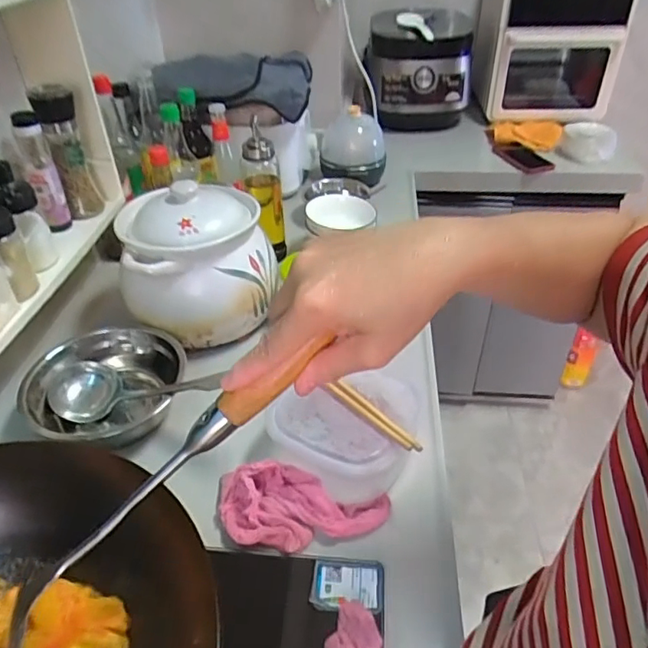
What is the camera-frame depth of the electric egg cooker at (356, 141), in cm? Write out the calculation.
Edges: (354, 104), (354, 179)
Actual size across the view ≈ 16.1 cm
Size in the image = 179 − 104 = 75 px
Focal length ≈ 540 px
Distance = focal length × actual size / size in the image = 540 × 16.1 / 75 = 115.9 cm
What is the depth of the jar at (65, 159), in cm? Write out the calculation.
Edges: (45, 84), (94, 216)
Actual size across the view ≈ 20.2 cm
Size in the image = √((94 − 45)² + (216 − 84)²) = 141 px
Distance = focal length × actual size / size in the image = 540 × 20.2 / 141 = 77.4 cm
